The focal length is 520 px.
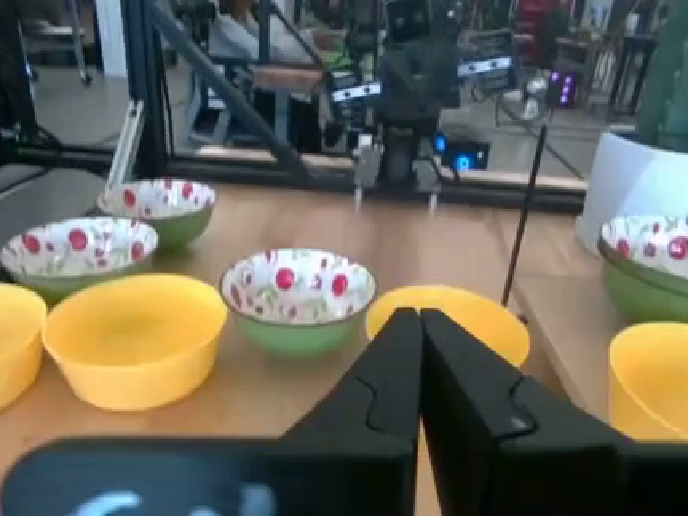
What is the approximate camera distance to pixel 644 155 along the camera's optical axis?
54.2 centimetres

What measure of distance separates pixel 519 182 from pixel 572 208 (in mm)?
85

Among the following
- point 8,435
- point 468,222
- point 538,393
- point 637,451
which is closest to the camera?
point 637,451

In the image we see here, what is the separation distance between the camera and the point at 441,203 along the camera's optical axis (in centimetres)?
73.7

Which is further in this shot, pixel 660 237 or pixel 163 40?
pixel 163 40

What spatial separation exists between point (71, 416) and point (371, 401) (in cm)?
34.9

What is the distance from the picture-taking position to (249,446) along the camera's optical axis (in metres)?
0.034

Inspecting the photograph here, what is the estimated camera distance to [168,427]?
13.52 inches

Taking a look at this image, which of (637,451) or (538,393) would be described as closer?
(637,451)

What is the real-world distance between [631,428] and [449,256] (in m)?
0.345

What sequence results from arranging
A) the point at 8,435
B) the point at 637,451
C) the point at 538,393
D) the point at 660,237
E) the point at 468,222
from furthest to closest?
the point at 468,222, the point at 660,237, the point at 8,435, the point at 538,393, the point at 637,451

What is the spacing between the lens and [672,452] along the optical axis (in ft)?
0.111

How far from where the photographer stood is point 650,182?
549 mm

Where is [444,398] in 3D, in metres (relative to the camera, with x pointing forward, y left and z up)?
(0.079, -0.016, -0.022)

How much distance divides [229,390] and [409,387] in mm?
333

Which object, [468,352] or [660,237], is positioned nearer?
[468,352]

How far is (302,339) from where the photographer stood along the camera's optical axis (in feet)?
1.262

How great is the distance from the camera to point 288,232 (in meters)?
0.630

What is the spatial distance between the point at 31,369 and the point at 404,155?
0.507 m

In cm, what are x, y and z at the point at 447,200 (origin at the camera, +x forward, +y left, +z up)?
(73.8, -15.1, 8.4)

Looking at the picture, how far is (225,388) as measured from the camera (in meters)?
0.382

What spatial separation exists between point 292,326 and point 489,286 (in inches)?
10.11

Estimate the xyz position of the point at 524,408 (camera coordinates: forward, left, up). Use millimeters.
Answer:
(64, -23, -19)
